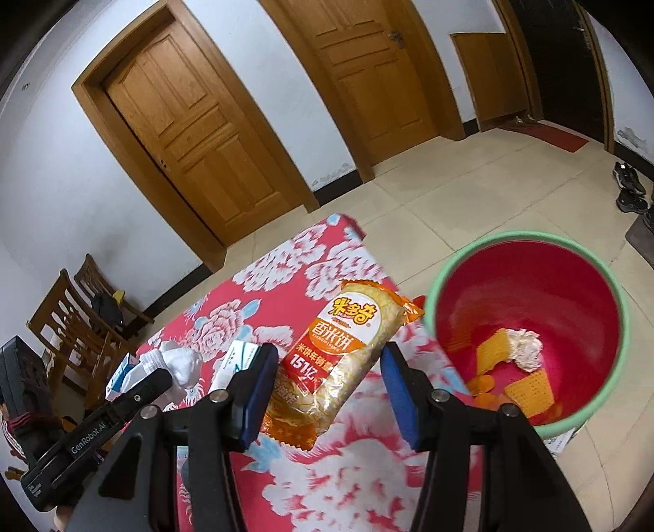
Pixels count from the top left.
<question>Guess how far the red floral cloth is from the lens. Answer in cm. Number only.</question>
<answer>14.9</answer>
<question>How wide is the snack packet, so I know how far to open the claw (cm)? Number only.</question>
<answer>3.5</answer>
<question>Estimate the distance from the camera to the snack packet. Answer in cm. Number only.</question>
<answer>11.3</answer>
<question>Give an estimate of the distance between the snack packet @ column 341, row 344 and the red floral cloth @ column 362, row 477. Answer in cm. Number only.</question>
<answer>12.6</answer>
